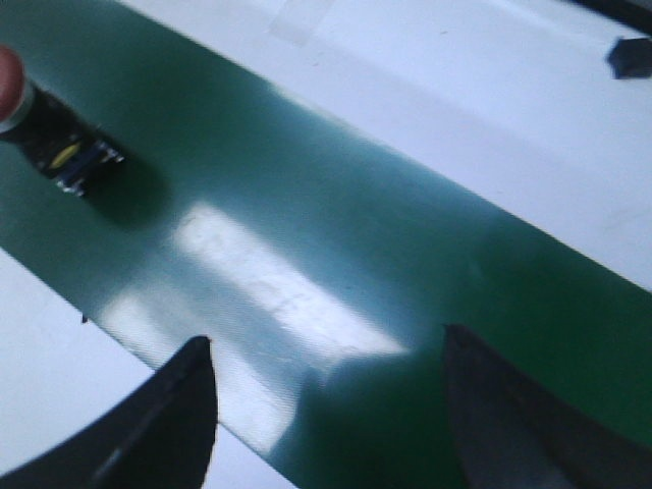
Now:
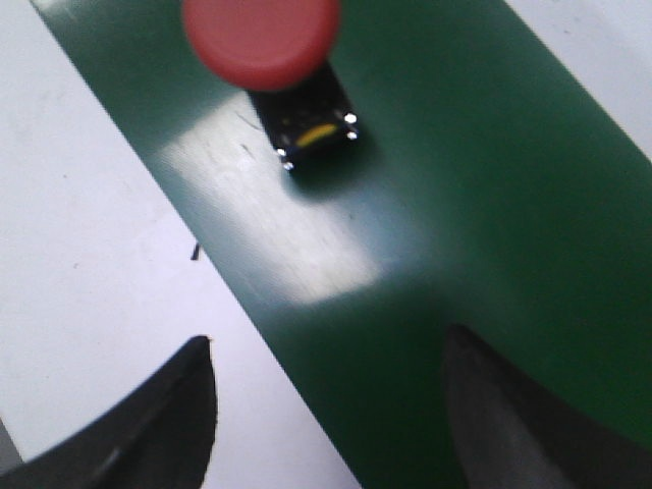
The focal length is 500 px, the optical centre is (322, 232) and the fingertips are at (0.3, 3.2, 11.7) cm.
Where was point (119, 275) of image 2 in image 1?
[26, 357]
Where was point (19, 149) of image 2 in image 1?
out of view
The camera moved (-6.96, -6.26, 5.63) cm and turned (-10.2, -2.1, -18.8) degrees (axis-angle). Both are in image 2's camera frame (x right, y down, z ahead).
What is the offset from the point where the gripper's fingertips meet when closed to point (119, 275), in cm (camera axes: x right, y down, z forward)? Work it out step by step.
In image 1: (26, 357)
Lens distortion: small
Without the rotation = (26, 357) rotated by (10.2, 2.1, 18.8) degrees = (44, 171)
Shift in y = 171 - 275 = -104 px
Pixels from centre = 171 - 232 = -61 px
Depth = (focal length * move down - pixels from centre * move ahead) / shift = (500 * (-6.26) - (-61) * 5.63) / (-104) = (-3130 - (-343.43)) / (-104) = -2786.57 / (-104) = 26.8 cm
Right of the camera = (x - centre x) * depth / focal length = (119 - 322) * 26.8 / 500 = -10.9 cm
Down from the camera = (y - centre y) * depth / focal length = (275 - 232) * 26.8 / 500 = 2.3 cm
From the fingertips = (right, down, depth) - fingertips = (-10.9, 2.3, 26.8) - (0.3, 3.2, 11.7) = (-11.2, -0.9, 15.1) cm
Between the fingers? no
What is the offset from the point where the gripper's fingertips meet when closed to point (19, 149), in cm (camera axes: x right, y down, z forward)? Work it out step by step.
In image 1: out of view, so can't triangulate
Depth by eye: about 27.8 cm
Right of the camera: about -16.6 cm
Down from the camera: about -4.6 cm
From the fingertips = (right, down, depth) - fingertips = (-16.6, -4.6, 27.8) - (0.3, 3.2, 11.7) = (-16.9, -7.8, 16.1) cm
Between the fingers? no
